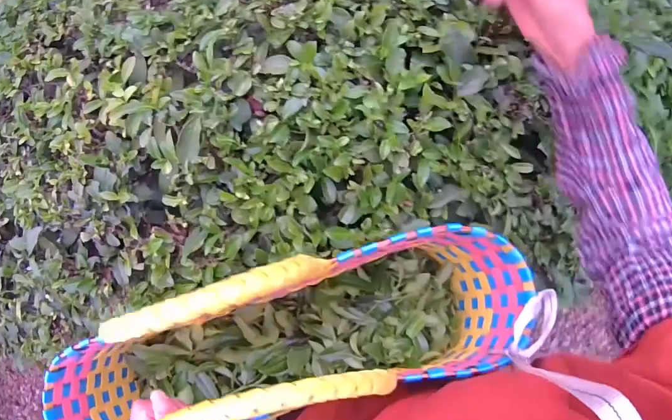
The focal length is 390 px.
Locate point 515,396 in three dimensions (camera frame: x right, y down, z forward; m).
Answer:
(0.133, 0.131, 0.237)

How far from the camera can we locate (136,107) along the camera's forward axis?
1.298ft

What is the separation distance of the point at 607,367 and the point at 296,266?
0.719 ft

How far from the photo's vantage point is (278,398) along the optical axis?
0.165 m

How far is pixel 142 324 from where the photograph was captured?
0.568ft

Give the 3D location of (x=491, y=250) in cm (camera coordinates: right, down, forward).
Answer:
(15.3, 3.7, 36.1)

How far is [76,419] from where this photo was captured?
0.310 metres

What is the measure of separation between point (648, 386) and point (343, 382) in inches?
7.07

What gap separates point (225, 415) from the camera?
0.159m

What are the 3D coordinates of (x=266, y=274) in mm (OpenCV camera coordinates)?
(-37, 34, 202)

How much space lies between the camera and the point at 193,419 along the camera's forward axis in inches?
6.29

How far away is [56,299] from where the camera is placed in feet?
1.518

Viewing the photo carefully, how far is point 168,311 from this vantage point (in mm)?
175

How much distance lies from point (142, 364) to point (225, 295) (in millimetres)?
322

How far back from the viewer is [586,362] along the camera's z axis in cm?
22.6
